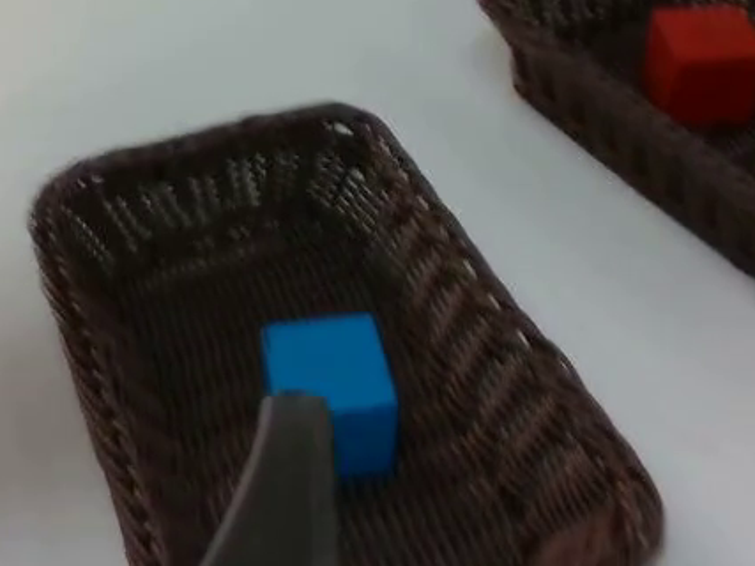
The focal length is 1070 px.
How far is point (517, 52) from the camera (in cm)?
63.9
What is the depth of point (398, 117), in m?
0.675
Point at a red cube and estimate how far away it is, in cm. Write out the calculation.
Position in the image: (706, 53)
Edge pixels: (706, 6), (706, 126)
Span in pixels = 126 - 6 = 120 px
True span ≈ 6.9 cm
Depth = focal length · true span / span in pixels = 1070 · 6.9 / 120 = 61.5 cm
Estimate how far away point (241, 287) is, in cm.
56.0
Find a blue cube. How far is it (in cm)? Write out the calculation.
Position in the image: (329, 358)
Edge pixels: (322, 319), (343, 477)
Span in pixels = √((343 - 322)² + (477 - 319)²) = 159 px
True span ≈ 6.8 cm
Depth = focal length · true span / span in pixels = 1070 · 6.8 / 159 = 45.8 cm
